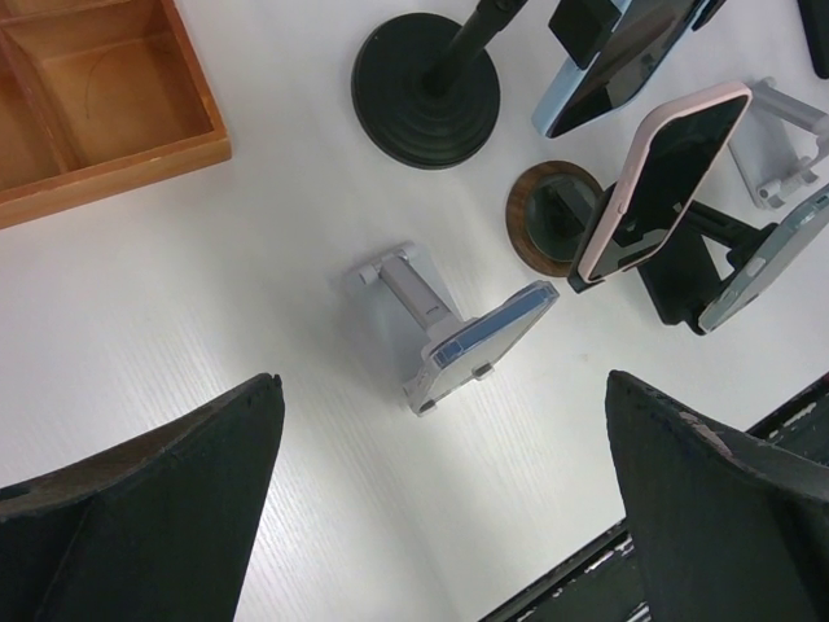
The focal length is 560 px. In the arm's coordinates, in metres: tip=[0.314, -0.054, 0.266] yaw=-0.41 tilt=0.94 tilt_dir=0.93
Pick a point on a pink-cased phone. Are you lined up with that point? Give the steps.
Pink-cased phone: at (684, 106)
Where the gripper would land if lowered vertically: (335, 349)
Gap right in the picture ≈ 0.161 m
Gap up in the picture ≈ 0.127 m
Picture right, in the arm's axes = (cos(yaw), sin(yaw)) = (cos(-0.41), sin(-0.41)) = (0.917, -0.399)
Picture up, in the arm's axes = (-sin(yaw), cos(yaw)) = (0.399, 0.917)
Move = gap right · picture right + gap up · picture up = 0.161 · (0.917, -0.399) + 0.127 · (0.399, 0.917) = (0.198, 0.052) m
New position = tip + move = (0.314, -0.054) + (0.198, 0.052) = (0.512, -0.002) m
Distance to move = √(0.198² + 0.052²) = 0.205 m
Lined up (within 0.02 m)? 0.205 ≥ 0.02, so no
